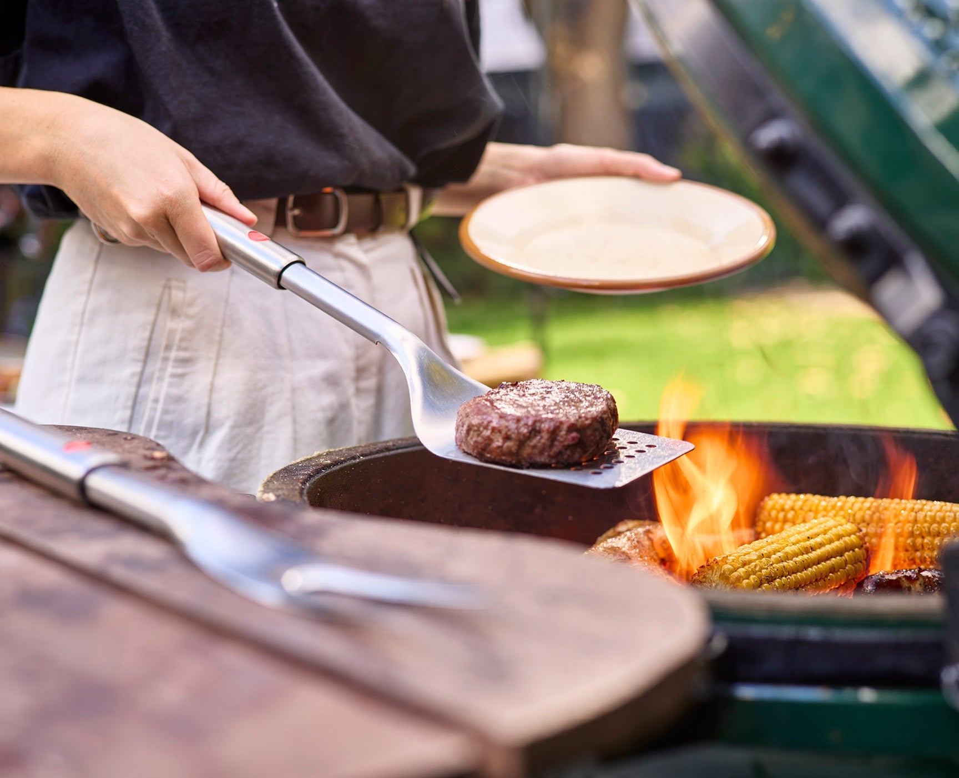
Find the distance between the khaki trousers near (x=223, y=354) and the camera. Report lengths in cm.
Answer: 114 centimetres
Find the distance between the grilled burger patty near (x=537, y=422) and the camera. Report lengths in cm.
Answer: 91 centimetres
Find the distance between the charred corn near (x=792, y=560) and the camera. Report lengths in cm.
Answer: 97 centimetres
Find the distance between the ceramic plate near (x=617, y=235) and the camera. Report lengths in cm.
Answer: 122 centimetres
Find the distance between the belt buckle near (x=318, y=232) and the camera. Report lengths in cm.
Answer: 117 centimetres
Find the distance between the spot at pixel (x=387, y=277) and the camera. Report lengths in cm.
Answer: 124 centimetres
